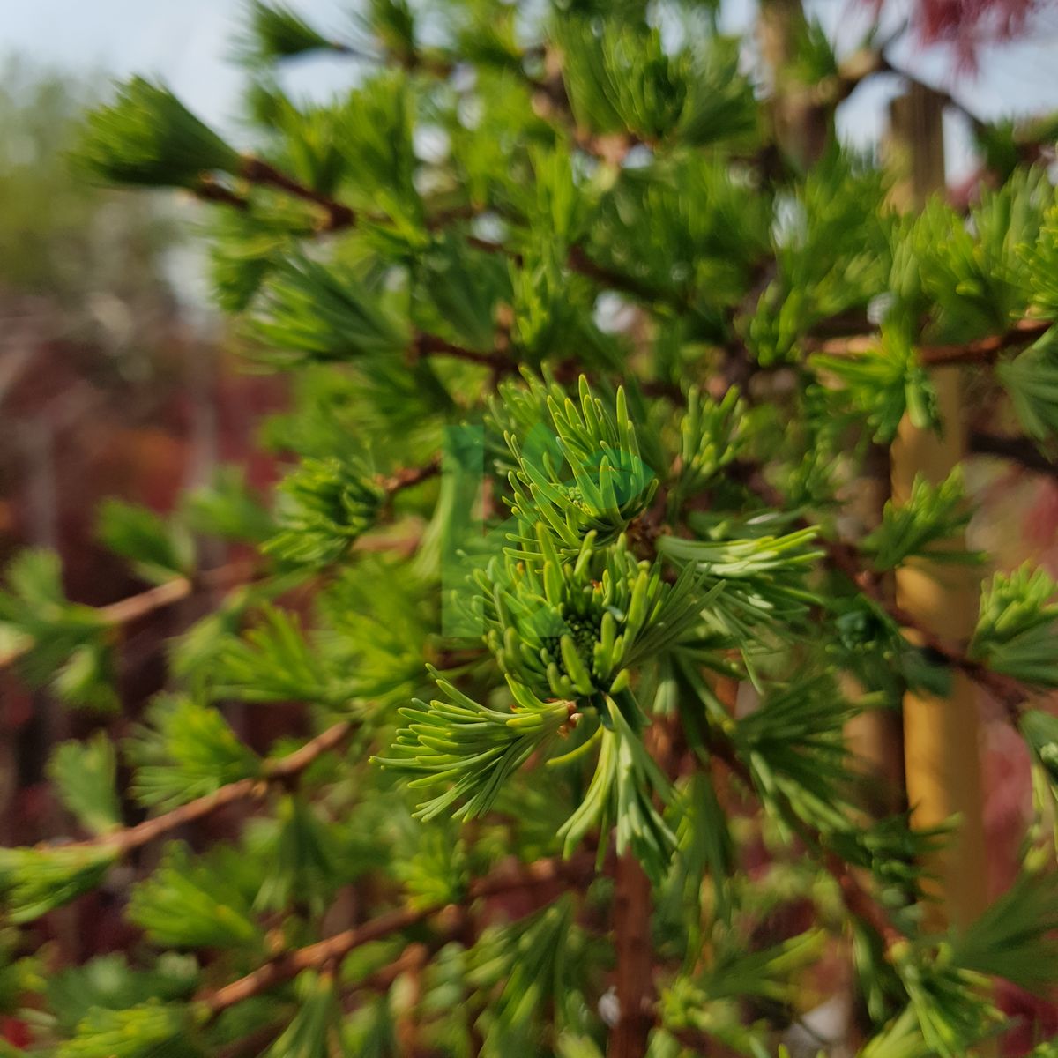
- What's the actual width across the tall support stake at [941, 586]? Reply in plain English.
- The real width of the tall support stake at [941, 586] is roughly 2.3 cm.
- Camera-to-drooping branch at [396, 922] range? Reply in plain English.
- Relative to the camera, the drooping branch at [396, 922] sits at a depth of 30.2 cm.
